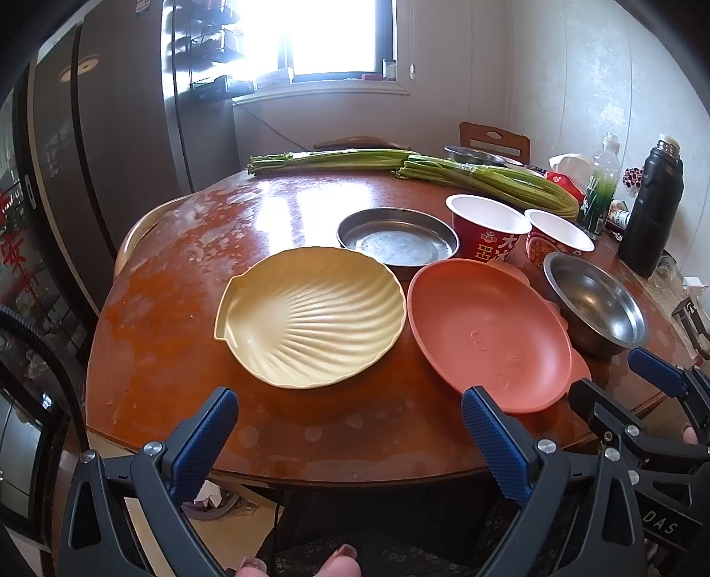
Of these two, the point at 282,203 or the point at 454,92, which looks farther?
the point at 454,92

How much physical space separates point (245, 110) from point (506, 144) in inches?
53.19

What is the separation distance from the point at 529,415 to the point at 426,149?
149.5cm

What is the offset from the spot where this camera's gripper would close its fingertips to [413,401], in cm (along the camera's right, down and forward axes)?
(4.0, 2.4, 3.8)

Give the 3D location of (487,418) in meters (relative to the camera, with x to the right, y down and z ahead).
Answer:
(0.049, 0.039, 0.085)

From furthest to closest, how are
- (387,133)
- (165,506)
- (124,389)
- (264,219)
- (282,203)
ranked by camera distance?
(387,133), (282,203), (264,219), (124,389), (165,506)

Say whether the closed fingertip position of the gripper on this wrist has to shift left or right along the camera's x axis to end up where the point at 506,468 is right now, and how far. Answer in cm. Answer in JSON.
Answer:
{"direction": "right", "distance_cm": 5.0}

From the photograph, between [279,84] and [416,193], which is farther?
[279,84]

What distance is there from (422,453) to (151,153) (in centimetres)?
105.6

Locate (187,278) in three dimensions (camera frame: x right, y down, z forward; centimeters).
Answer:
(-18.9, -3.7, 27.0)

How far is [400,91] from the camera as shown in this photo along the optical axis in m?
1.05

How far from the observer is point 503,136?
102.6cm

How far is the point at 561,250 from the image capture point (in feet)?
0.81

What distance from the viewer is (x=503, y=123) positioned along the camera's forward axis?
1.14 metres

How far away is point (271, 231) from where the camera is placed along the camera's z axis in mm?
344

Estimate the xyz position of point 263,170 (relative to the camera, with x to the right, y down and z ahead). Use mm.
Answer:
(-215, -338, 570)

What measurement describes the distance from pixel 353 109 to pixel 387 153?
2.869ft

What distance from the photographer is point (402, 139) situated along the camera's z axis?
48.53 inches

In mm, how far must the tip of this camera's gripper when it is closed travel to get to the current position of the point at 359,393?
47

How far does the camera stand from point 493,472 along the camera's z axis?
76mm

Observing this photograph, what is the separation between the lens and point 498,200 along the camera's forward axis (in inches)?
18.56

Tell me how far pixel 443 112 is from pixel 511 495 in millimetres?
1614

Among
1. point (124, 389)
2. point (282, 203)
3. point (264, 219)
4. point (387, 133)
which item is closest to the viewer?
point (124, 389)

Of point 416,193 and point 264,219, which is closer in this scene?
point 264,219

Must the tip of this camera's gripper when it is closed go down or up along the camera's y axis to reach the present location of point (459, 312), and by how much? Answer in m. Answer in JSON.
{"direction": "up", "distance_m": 0.033}

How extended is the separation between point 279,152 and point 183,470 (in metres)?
1.51

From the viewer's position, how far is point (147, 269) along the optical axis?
289 mm
